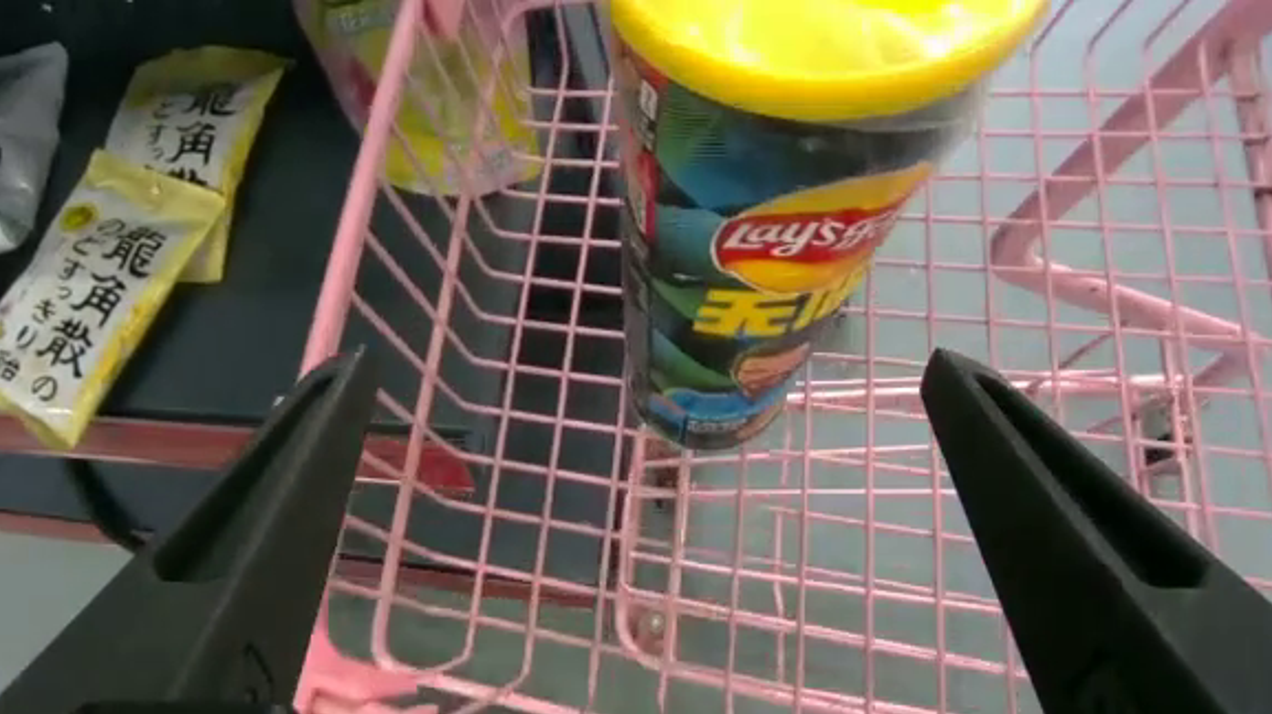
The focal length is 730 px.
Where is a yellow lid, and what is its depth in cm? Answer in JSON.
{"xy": [792, 58], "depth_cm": 9.6}
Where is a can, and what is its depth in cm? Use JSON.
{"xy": [801, 100], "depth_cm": 9.8}
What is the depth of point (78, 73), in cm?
58.1
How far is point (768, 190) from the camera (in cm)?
11.8
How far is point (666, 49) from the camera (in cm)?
9.9
